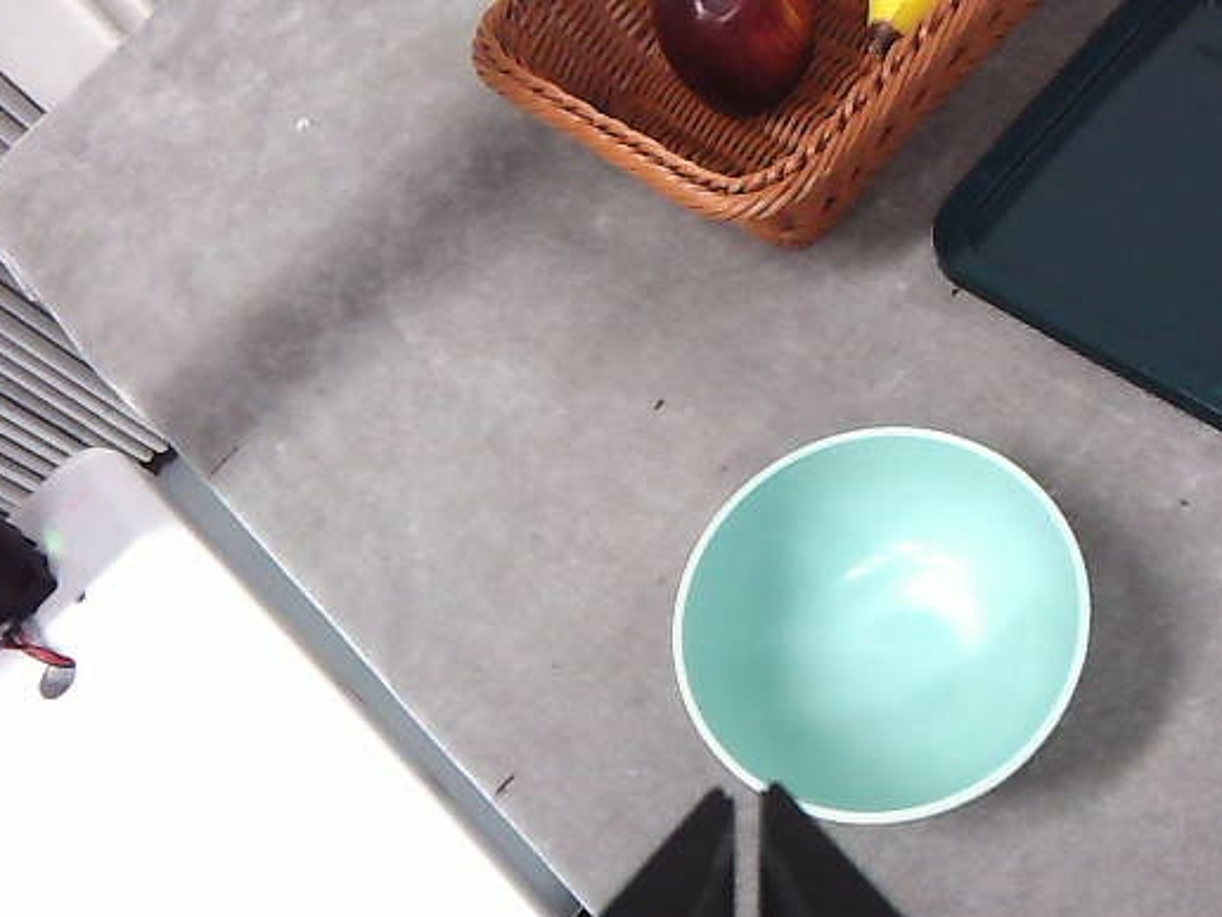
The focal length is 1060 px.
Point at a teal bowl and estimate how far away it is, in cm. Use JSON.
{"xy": [886, 621], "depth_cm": 35.9}
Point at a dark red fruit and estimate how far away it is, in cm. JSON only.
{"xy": [735, 39], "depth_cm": 42.0}
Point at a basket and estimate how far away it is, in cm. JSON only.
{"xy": [678, 122], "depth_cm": 47.5}
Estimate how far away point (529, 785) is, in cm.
37.9
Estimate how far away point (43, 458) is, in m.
1.27
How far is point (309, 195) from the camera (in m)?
0.55
